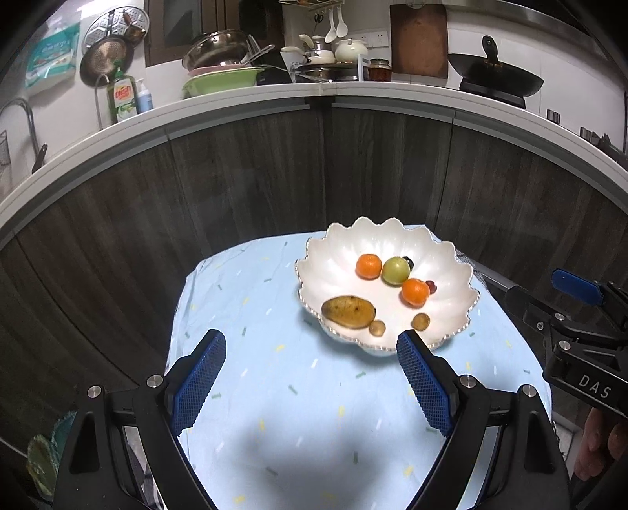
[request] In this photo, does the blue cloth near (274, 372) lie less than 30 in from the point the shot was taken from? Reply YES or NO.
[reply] YES
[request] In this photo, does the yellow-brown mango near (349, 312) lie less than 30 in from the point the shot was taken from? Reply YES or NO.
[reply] YES
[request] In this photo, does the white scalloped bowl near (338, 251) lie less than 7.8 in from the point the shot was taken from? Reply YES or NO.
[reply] NO
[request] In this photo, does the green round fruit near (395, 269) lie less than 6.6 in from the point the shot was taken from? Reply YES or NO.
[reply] NO
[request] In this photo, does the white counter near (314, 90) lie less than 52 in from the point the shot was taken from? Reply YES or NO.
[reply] YES
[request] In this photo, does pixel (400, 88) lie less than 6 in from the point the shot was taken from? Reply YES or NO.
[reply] NO
